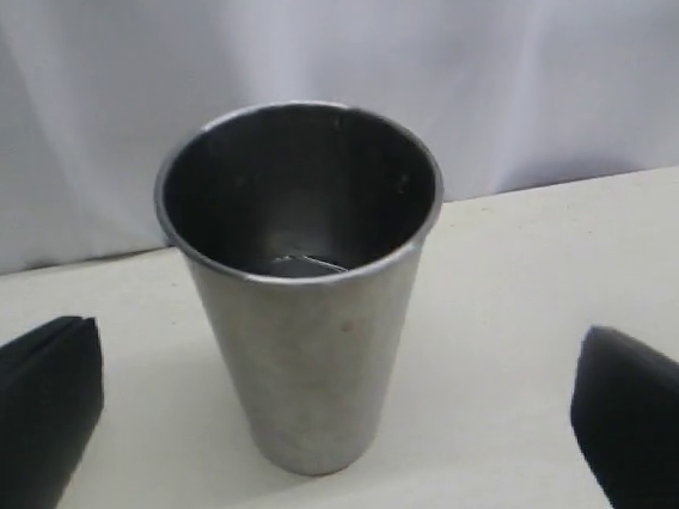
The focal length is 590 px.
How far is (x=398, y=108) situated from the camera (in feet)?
1.139

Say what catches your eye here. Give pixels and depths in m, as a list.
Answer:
- grey metal cup [300, 284]: 0.160 m

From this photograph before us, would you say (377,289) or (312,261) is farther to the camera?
(312,261)

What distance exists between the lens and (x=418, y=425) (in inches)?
11.42

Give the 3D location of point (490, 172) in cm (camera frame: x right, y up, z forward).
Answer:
(10.4, 5.6, 40.3)

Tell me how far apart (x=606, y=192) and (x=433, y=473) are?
0.247 meters

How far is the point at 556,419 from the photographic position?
292 millimetres

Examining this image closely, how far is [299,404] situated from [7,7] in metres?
0.205

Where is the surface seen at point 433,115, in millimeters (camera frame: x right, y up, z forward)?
(57, 85, 357)

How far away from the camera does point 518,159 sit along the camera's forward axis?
1.315 ft

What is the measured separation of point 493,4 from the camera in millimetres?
313

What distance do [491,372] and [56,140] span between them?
0.829 ft

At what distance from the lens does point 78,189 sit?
323mm

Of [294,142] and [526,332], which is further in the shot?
[526,332]

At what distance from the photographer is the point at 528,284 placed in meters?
0.354

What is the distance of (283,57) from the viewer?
0.302 metres

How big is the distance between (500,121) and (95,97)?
9.35 inches

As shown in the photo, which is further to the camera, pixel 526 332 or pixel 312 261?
pixel 526 332
